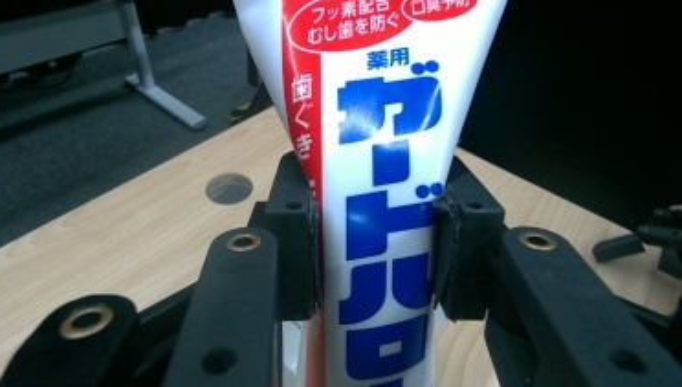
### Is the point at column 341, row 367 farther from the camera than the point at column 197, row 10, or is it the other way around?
The point at column 197, row 10

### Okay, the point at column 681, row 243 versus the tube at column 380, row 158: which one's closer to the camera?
The tube at column 380, row 158

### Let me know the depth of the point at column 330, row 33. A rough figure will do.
8 cm

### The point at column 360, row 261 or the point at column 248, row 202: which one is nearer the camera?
The point at column 360, row 261

